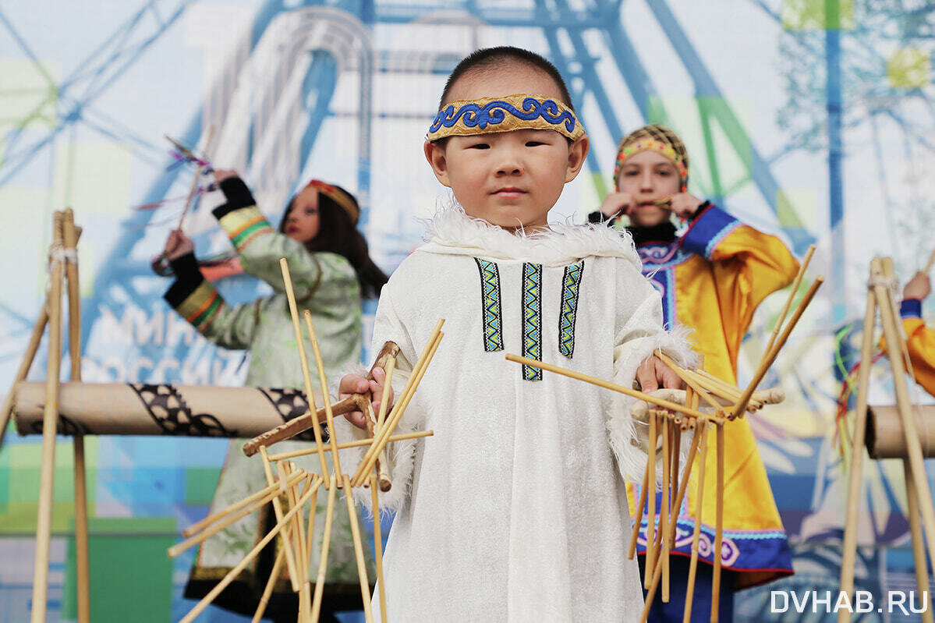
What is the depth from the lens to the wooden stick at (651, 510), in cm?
106.2
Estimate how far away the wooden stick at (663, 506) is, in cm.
107.3
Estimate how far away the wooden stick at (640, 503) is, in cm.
109.5
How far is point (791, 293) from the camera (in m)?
1.03
